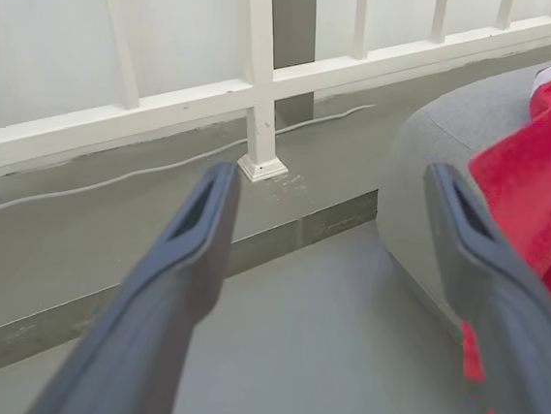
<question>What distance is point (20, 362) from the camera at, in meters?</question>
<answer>approximately 0.701 m</answer>
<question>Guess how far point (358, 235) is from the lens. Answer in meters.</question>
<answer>approximately 0.872 m</answer>
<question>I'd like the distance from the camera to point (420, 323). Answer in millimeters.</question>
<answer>approximately 729 mm</answer>
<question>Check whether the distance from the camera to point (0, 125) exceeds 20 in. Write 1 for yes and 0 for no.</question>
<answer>1</answer>
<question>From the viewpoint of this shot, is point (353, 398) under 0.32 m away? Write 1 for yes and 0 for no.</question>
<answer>0</answer>
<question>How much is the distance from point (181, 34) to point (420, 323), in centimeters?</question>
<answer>approximately 69.2 cm</answer>
